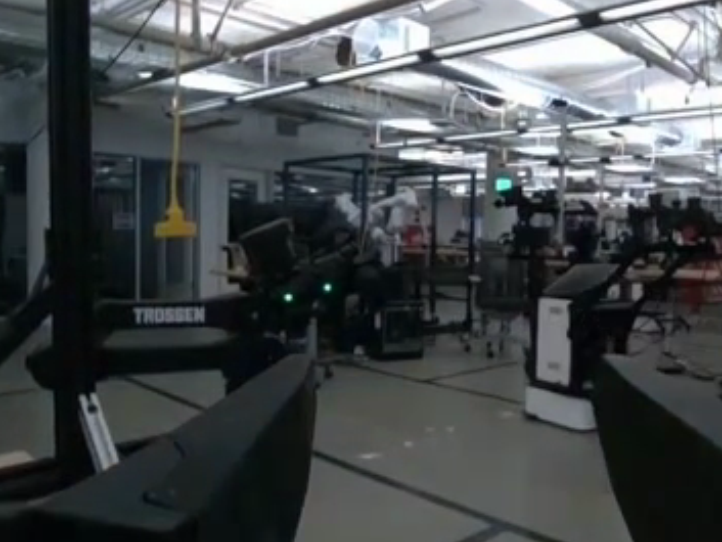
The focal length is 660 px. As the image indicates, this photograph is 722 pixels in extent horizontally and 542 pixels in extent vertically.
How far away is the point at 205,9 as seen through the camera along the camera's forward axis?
521.2 centimetres

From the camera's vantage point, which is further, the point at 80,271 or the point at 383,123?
the point at 383,123

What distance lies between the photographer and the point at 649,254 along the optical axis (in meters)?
3.884

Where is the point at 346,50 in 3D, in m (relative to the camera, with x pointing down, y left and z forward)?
(-1.746, 0.103, 5.269)

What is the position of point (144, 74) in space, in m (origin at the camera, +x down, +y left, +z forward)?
(-1.537, 1.685, 5.313)

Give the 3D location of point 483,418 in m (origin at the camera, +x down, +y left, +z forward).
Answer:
(0.923, -0.775, 4.106)

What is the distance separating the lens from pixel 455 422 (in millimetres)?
4004

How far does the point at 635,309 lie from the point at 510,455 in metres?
1.316

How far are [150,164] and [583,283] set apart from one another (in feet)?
11.335

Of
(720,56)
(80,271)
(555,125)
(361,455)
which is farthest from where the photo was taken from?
(555,125)

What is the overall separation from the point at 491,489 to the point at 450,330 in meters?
3.133

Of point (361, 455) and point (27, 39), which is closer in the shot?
point (361, 455)

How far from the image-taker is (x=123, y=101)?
5323 mm

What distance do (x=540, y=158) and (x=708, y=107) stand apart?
4.444 feet

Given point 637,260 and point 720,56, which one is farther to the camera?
point 720,56

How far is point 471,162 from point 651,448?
5.726 m

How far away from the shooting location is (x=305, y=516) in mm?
2733

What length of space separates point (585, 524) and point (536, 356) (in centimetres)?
155.2

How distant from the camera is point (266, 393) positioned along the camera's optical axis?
8.8cm

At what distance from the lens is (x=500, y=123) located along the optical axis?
5623 mm

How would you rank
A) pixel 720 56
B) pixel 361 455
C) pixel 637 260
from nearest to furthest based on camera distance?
pixel 361 455 < pixel 637 260 < pixel 720 56

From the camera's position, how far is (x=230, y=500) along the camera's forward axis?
68 millimetres

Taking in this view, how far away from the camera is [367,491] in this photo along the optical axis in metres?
2.975
